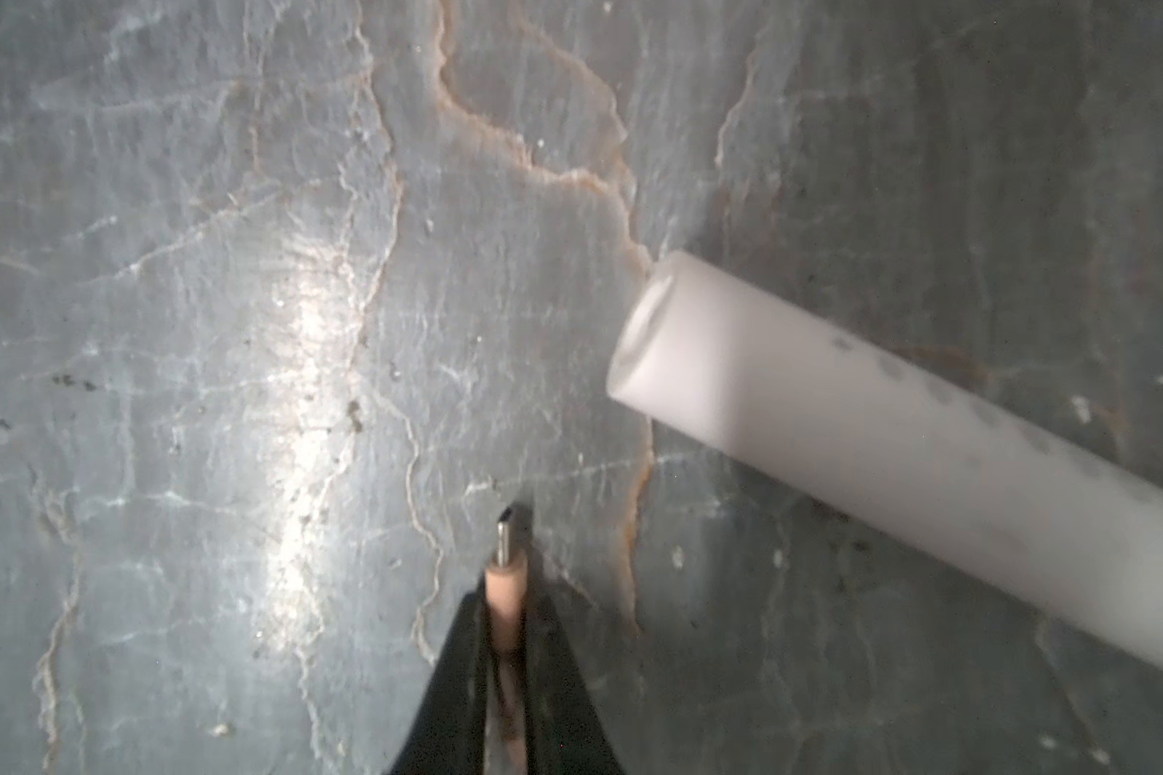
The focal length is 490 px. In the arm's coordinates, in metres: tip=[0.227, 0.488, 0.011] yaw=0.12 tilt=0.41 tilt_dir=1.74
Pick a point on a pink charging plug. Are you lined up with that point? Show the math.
Pink charging plug: at (504, 580)
Where the gripper would land: (516, 618)
Offset right in the picture ≈ -0.002 m
Offset up in the picture ≈ 0.012 m
Picture right, in the arm's axes = (cos(yaw), sin(yaw)) = (cos(0.12), sin(0.12)) = (0.993, 0.120)
Picture up, in the arm's axes = (-sin(yaw), cos(yaw)) = (-0.120, 0.993)
Move = offset right × picture right + offset up × picture up = -0.002 × (0.993, 0.120) + 0.012 × (-0.120, 0.993) = (-0.003, 0.012) m
Target = tip + move = (0.227, 0.488) + (-0.003, 0.012) = (0.224, 0.500) m
Length of the move = √((-0.003)² + 0.012²) = 0.012 m
Lined up (within 0.02 m)? 0.012 < 0.02, so yes
